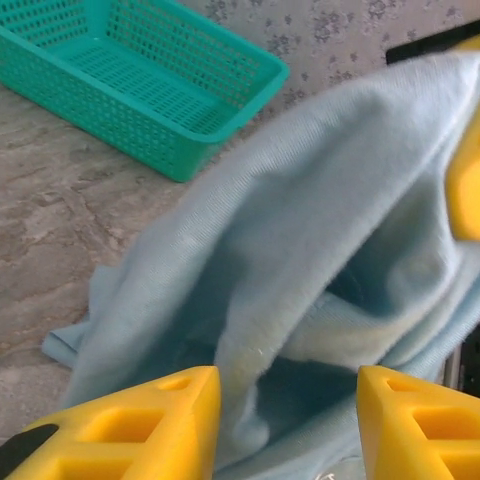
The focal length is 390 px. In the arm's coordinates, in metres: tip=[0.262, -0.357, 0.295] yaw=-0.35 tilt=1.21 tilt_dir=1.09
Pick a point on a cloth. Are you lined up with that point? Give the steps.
Cloth: at (308, 264)
Going straight down, the gripper lands at: (270, 408)
Offset right in the image ≈ -0.005 m (measured in the arm's xy plane; from this camera angle, the point appears right of the landing spot)
Offset up in the image ≈ 0.015 m
Image right, in the arm's axes = (cos(yaw), sin(yaw)) = (cos(-0.35), sin(-0.35)) = (0.939, -0.343)
Image up, in the arm's axes = (-sin(yaw), cos(yaw)) = (0.343, 0.939)
Move = offset right * image right + offset up * image up = -0.005 * (0.939, -0.343) + 0.015 * (0.343, 0.939) = (0.000, 0.016) m
Target = tip + move = (0.262, -0.357) + (0.000, 0.016) = (0.262, -0.341) m
Distance to move = sqrt(0.000^2 + 0.016^2) = 0.016 m
Lined up (within 0.02 m)? 0.016 < 0.02, so yes
